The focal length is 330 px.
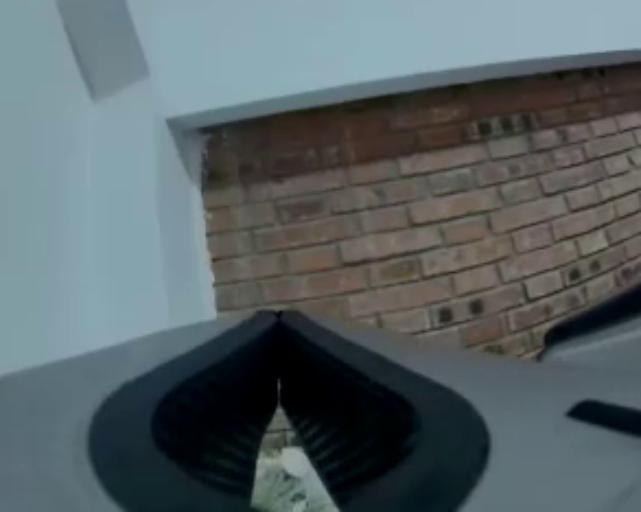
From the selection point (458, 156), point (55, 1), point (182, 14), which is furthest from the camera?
point (458, 156)

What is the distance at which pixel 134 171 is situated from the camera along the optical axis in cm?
54.0

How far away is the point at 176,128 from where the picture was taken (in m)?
0.63

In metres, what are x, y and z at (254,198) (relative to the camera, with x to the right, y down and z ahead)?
(-0.153, -0.132, 0.756)

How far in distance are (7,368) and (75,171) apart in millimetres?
351

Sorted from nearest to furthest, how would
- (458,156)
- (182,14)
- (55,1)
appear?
(55,1), (182,14), (458,156)

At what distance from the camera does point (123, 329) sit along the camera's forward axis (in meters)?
0.54

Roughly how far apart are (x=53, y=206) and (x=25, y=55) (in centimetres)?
25.8

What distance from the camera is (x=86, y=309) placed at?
506 mm

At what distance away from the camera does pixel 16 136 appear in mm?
337

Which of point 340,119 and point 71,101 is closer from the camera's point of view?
point 71,101

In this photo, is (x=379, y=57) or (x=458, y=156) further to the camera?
(x=458, y=156)

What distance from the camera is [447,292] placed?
775 mm

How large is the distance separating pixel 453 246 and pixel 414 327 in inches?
8.06

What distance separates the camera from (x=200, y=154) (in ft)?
2.44

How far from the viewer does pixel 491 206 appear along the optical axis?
0.78 m

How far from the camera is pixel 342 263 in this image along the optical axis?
0.77m

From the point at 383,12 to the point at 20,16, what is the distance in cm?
73.3

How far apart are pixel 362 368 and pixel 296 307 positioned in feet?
2.26

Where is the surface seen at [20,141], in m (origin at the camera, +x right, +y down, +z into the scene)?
(-0.442, -0.141, 0.347)

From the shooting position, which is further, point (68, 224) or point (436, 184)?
point (436, 184)

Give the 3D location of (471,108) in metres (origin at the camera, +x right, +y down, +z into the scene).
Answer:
(0.405, -0.359, 0.770)

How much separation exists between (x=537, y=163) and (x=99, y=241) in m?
1.03
